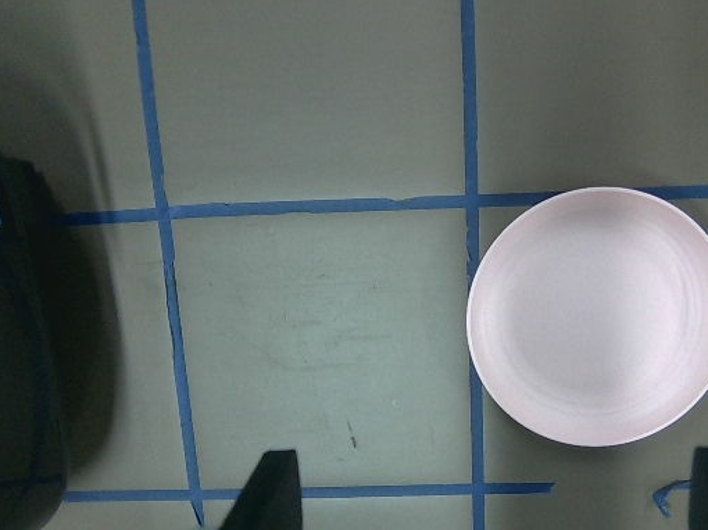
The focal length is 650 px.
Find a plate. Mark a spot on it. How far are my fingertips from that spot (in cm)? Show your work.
Where the fingertips would meet: at (493, 464), depth ≈ 15.9 cm
Plate: at (600, 308), depth ≈ 50.6 cm
Ahead = object depth - fingertip depth = 50.6 - 15.9 = 34.7 cm
Right of the fingertips ≈ 10.8 cm
Down from the fingertips ≈ -3.7 cm
Total distance = √(ahead² + right² + down²) = √(34.7² + 10.8² + (-3.7)²) = 36.5 cm
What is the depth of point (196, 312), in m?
0.520
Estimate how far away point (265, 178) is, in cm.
49.8
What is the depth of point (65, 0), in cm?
47.5
